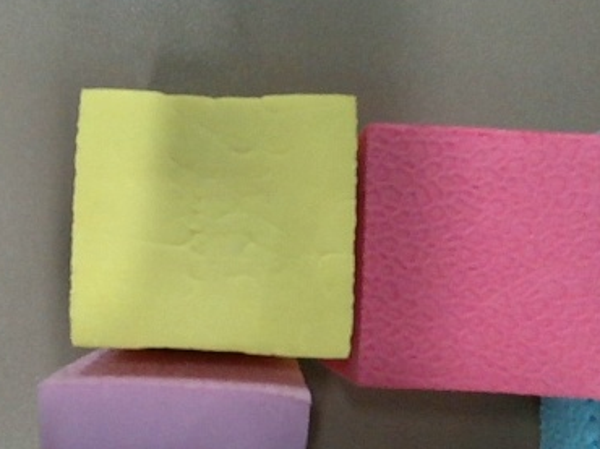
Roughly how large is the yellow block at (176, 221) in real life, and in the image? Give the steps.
Real size ≈ 6.3 cm
Opposite edges: (74, 219), (354, 227)
Size in the image = sqrt((354 - 74)^2 + (227 - 219)^2) = 280 px
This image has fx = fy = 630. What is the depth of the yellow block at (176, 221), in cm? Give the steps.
Distance = focal length * real size / size in the image = 630 * 6.3 / 280 = 14.2 cm
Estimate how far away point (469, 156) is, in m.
0.139
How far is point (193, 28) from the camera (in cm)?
20.0
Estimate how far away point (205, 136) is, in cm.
14.2
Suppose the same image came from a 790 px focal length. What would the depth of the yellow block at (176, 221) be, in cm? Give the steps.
Distance = focal length * real size / size in the image = 790 * 6.3 / 280 = 17.8 cm
